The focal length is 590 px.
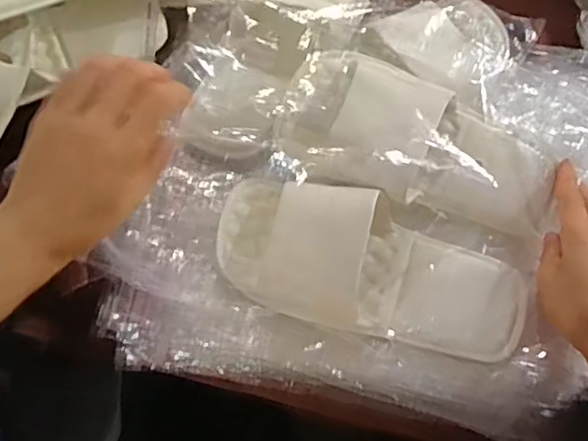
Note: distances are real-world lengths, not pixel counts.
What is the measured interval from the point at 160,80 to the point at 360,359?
9.11 inches

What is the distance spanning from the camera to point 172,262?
0.444 meters

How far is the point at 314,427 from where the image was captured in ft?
2.158

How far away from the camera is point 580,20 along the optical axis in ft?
1.856

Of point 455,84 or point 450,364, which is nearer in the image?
point 450,364

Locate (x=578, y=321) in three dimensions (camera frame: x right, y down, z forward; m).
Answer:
(0.189, 0.067, 0.383)

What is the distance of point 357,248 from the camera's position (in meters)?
0.406

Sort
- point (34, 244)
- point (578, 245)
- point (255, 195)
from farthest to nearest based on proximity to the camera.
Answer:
point (255, 195) → point (578, 245) → point (34, 244)

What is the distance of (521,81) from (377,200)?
0.179m

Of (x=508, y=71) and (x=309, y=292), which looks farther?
(x=508, y=71)

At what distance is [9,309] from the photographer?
36.0 cm

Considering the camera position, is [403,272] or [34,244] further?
[403,272]

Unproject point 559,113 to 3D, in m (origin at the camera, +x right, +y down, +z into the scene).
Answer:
(0.221, -0.089, 0.481)

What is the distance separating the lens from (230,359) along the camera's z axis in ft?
1.433

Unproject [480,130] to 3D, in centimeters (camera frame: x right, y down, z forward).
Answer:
(14.9, -7.2, 46.4)

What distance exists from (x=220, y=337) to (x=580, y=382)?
26.6 centimetres

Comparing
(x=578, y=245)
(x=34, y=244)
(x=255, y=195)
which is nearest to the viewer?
(x=34, y=244)

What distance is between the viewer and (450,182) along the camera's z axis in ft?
1.517

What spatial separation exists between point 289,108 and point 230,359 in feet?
0.633

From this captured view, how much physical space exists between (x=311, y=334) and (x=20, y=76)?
30.4cm

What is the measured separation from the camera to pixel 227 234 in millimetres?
447

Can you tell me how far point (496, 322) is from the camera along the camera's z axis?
0.426 metres

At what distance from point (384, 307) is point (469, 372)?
75 millimetres
